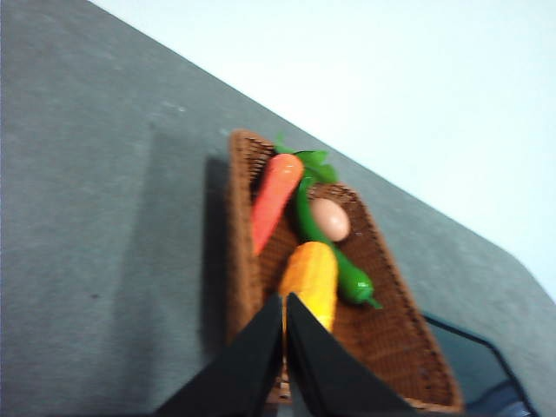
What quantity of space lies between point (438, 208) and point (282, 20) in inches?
23.31

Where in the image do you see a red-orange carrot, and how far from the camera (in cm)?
[274, 200], 38.5 cm

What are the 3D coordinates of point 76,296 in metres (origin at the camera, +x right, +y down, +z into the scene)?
(-0.131, 0.055, 0.249)

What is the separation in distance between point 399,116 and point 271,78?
0.28 m

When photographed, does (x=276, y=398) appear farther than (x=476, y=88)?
No

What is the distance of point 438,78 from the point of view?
2.540 feet

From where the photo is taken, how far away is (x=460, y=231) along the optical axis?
0.97m

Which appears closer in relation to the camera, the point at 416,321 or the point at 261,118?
the point at 416,321

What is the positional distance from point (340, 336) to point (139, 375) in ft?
0.60

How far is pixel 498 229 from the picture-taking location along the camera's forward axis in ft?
3.49

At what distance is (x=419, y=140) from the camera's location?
857mm

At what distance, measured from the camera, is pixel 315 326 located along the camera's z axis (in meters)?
0.10

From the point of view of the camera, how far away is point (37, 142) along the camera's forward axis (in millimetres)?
327

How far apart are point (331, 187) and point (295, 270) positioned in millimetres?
188

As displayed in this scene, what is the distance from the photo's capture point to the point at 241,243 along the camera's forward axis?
0.28 meters

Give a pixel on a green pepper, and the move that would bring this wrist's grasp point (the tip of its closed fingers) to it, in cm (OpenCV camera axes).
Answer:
[347,274], offset (6.1, 3.5, 26.6)

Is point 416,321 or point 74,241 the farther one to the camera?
point 416,321

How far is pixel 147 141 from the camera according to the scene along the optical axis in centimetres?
42.7

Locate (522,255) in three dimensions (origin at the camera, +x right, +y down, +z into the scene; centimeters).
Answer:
(68.3, 13.5, 114.0)

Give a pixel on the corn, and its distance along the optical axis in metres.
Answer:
(310, 279), 0.309 metres

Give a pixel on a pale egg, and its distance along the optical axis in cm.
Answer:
(329, 219), 44.9 cm
